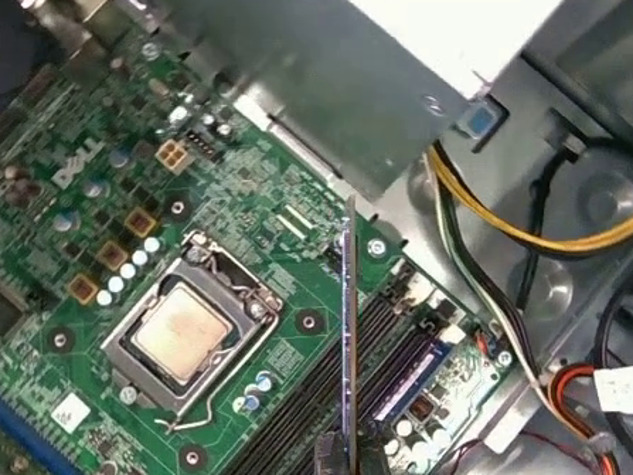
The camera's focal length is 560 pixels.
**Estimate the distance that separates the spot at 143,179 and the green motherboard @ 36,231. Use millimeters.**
Best guess: 51 millimeters.

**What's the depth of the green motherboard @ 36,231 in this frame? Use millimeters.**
Approximately 241 millimeters.

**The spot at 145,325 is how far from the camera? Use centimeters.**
Roughly 23.3 centimeters from the viewpoint.

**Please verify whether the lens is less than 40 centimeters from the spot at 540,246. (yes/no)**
yes

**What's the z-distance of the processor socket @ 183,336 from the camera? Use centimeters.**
Somewhere near 23.3 centimeters.

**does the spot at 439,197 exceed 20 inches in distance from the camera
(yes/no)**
no

